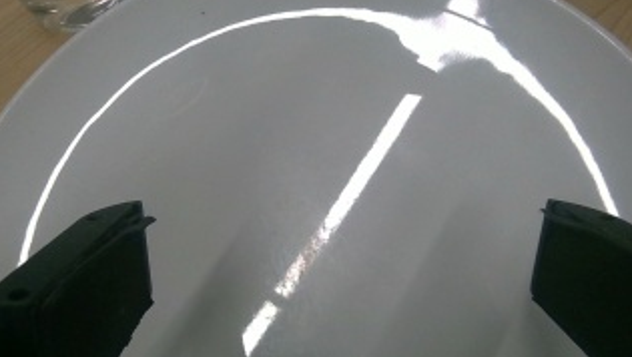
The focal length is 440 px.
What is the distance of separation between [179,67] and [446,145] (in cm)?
9.5

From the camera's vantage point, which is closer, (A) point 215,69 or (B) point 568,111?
(B) point 568,111

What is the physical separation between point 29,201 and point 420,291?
119 mm

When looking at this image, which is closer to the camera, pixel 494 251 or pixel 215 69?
pixel 494 251

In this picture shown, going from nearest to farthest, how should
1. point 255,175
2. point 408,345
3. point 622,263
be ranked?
1. point 622,263
2. point 408,345
3. point 255,175

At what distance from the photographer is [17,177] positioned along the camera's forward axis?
0.423ft

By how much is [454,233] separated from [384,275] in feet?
0.077

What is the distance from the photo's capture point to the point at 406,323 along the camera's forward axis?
11.5 centimetres

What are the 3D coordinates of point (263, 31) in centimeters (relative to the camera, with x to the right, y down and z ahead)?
(-1.9, -5.3, 15.7)

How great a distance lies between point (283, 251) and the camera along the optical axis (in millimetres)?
126

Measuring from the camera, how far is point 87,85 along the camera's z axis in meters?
0.144

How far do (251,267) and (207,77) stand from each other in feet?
0.232

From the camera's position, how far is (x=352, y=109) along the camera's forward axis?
146 millimetres

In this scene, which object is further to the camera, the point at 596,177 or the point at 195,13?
the point at 195,13

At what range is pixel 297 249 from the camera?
12.6 cm

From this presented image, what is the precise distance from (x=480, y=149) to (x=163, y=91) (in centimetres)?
10.7

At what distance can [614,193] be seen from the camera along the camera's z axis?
11.8 centimetres

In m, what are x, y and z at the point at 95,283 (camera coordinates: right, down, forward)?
(-0.035, 0.017, 0.067)

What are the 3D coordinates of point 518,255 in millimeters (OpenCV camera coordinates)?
(55, 21, 120)

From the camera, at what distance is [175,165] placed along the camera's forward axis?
140mm

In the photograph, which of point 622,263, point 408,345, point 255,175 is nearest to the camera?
point 622,263

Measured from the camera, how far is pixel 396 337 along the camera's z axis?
4.46 inches

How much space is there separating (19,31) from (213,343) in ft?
0.544
